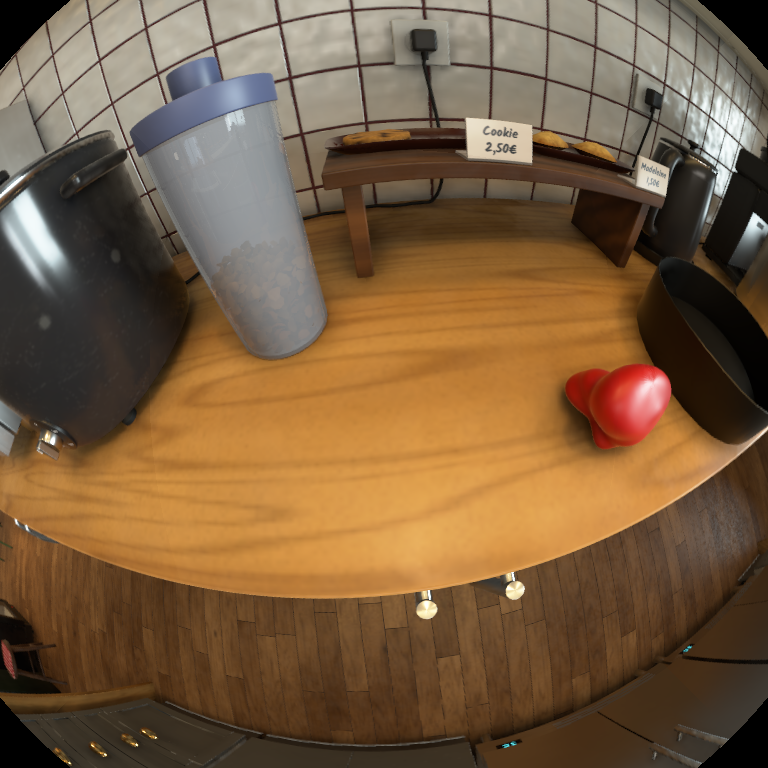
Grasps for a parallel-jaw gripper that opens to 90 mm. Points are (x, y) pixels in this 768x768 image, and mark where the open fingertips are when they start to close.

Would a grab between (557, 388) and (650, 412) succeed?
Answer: No

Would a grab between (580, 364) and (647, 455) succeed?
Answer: Yes

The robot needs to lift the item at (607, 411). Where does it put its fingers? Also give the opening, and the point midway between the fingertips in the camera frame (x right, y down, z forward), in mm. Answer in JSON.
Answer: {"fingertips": [[619, 362], [623, 458]], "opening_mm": 82, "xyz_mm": [169, 16, 164]}

